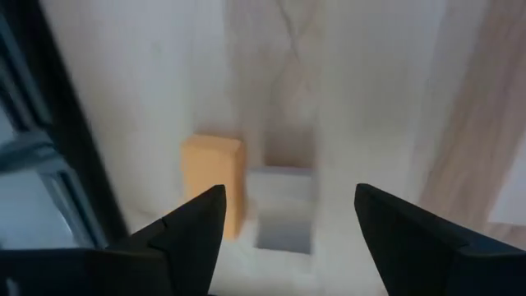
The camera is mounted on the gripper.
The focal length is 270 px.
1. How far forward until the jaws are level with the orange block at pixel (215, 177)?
~3.2 cm
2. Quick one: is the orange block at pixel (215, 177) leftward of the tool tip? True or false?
true
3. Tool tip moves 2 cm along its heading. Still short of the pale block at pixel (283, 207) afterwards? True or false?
true
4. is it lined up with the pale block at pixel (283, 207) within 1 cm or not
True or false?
false
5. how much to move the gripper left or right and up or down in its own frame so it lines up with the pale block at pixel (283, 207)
right 0.1 cm, down 3.4 cm
